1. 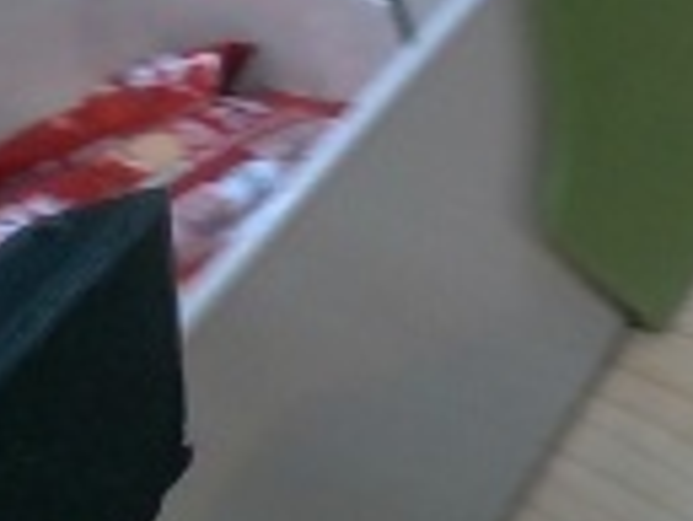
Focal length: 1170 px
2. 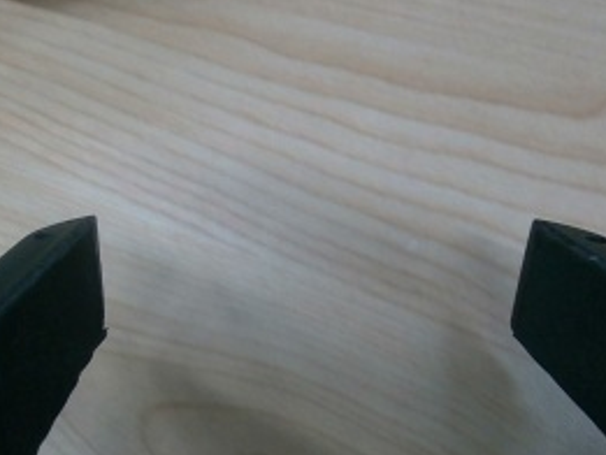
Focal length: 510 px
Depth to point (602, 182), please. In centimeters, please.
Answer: Somewhere near 13.2 cm.
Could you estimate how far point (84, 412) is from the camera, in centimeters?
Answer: About 10.6 cm from the camera.
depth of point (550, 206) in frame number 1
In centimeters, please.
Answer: Somewhere near 19.2 cm.
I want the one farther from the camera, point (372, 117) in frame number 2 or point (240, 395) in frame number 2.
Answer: I'd go with point (372, 117) in frame number 2.
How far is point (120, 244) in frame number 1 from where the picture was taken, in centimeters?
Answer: Close to 8.7 cm.
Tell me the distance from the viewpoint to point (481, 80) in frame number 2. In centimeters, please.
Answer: Depth: 15.1 cm.
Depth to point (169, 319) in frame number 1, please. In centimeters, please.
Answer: Maybe 9.5 cm.
